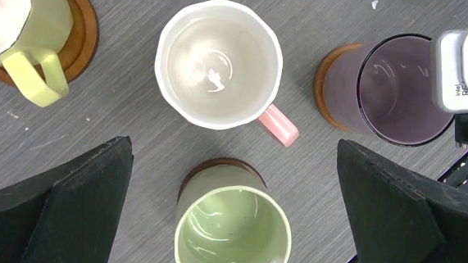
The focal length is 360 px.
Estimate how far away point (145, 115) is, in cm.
34.2
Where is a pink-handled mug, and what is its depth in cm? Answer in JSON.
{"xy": [220, 64], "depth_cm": 33.7}
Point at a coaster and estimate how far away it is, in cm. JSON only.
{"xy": [320, 88], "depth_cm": 35.1}
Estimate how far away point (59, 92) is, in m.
0.26
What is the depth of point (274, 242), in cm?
28.6
